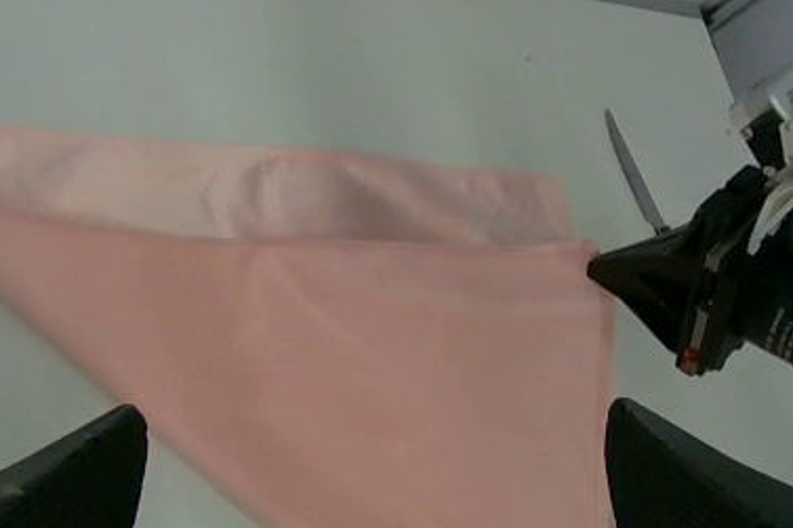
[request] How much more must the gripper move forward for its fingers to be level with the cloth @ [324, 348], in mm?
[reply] 236 mm
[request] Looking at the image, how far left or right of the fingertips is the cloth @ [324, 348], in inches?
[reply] left: 1.2 in
